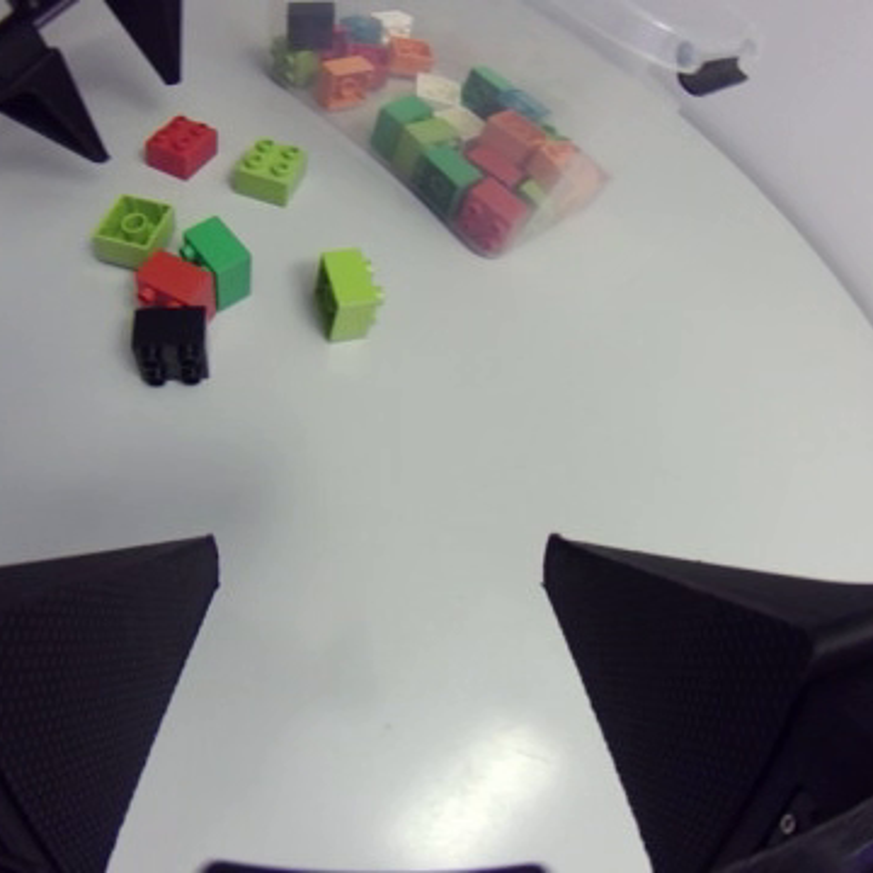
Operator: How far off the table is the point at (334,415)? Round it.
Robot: approximately 0 centimetres
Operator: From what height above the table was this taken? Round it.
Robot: approximately 23 centimetres
